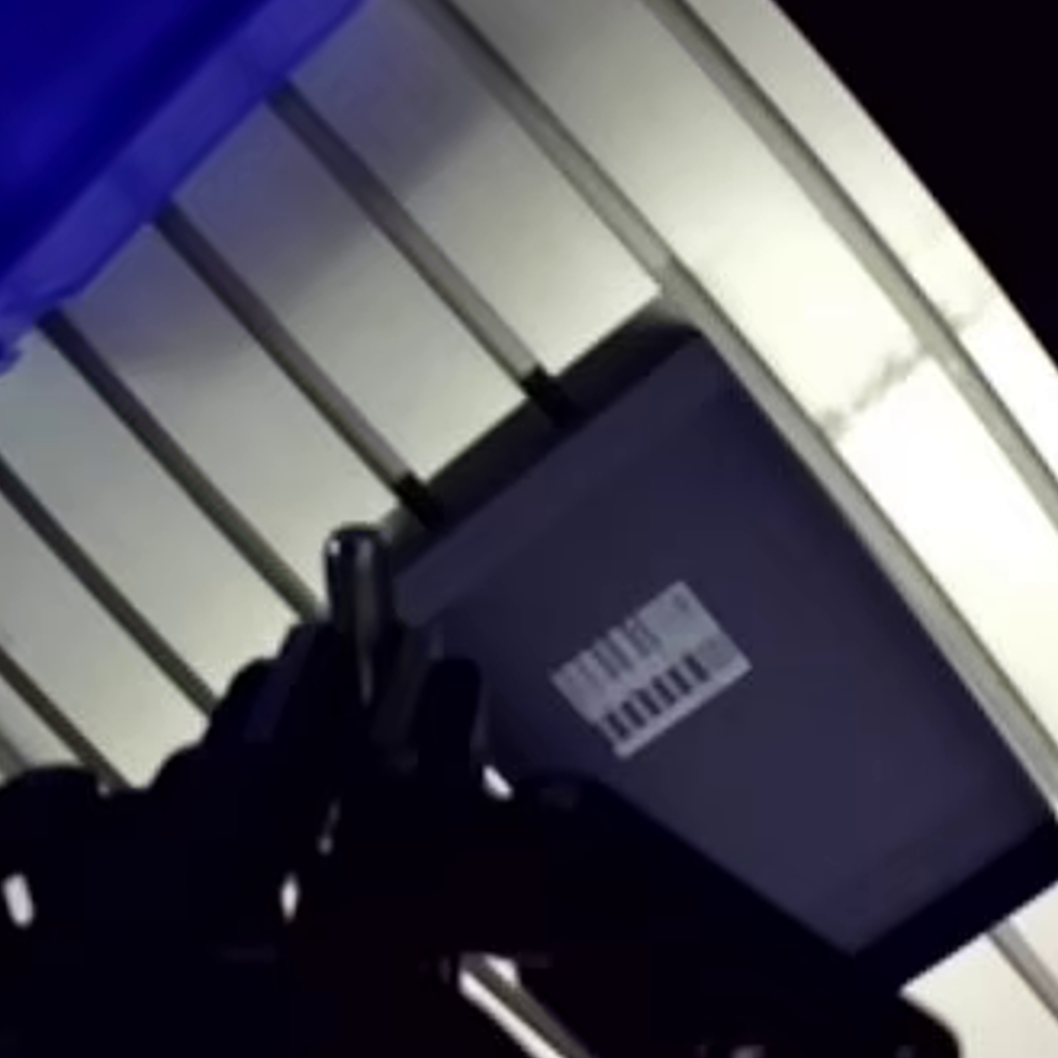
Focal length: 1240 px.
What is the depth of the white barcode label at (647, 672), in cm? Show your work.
Actual size ≈ 5.1 cm
Edge pixels: (586, 718), (718, 621)
Apparent size = √((718 - 586)² + (718 - 621)²) = 164 px
Distance = focal length · actual size / apparent size = 1240 · 5.1 / 164 = 38.6 cm
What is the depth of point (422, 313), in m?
0.351
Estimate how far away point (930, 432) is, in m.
0.358
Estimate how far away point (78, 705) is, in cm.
38.9
